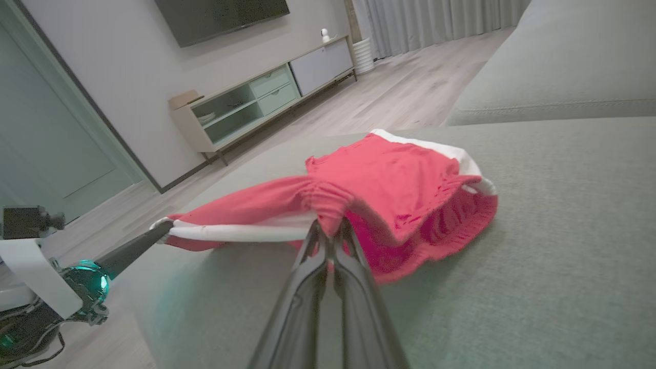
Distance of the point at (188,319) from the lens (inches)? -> 10.6 in.
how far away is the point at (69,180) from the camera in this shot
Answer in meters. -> 2.237 m.
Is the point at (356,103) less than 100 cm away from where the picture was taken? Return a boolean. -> False
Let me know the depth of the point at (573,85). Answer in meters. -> 0.416 m.
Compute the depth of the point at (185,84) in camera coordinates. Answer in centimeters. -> 200.6 cm.
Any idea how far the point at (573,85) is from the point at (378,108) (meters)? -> 1.526 m.
